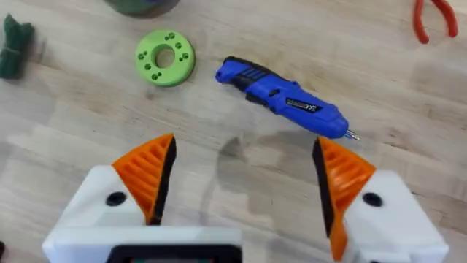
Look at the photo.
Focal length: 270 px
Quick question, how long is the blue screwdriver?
~199 millimeters
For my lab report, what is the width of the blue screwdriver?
~51 millimeters
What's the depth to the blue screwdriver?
~375 millimeters
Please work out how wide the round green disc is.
~91 millimeters
